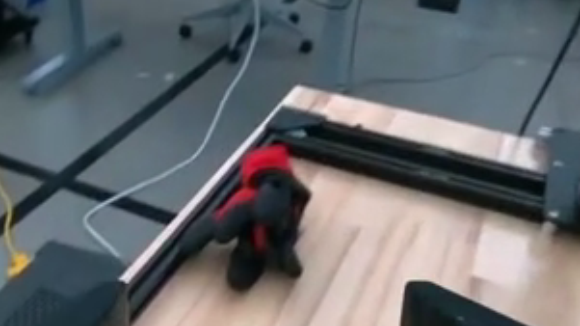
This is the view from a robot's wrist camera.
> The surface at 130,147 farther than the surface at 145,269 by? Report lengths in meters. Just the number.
1.80
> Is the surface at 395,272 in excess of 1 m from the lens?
No.
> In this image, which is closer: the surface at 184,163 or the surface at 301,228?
surface at 301,228
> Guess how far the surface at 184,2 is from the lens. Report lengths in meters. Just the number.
3.66
